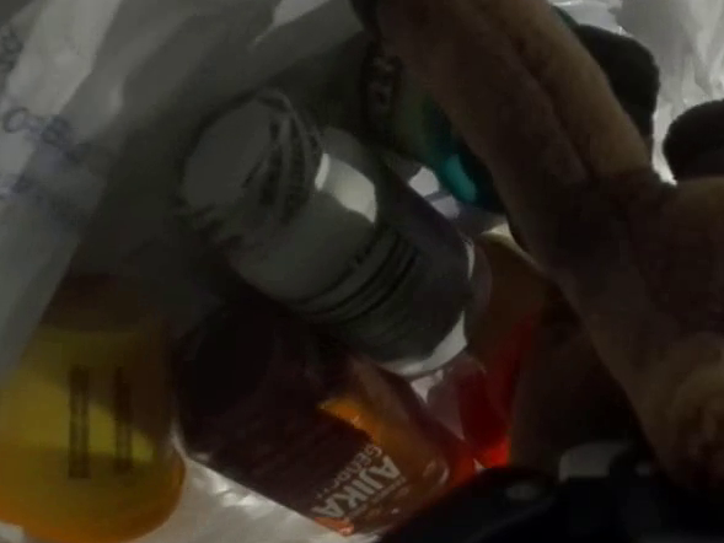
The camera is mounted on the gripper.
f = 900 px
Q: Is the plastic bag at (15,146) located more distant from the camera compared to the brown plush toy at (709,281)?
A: Yep
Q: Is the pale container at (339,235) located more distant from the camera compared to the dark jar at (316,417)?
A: Nope
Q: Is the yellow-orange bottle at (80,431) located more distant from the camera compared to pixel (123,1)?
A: Yep
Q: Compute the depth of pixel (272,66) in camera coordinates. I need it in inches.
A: 8.7 inches
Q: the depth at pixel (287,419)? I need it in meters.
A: 0.248 meters
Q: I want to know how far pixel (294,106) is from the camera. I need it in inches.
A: 8.6 inches
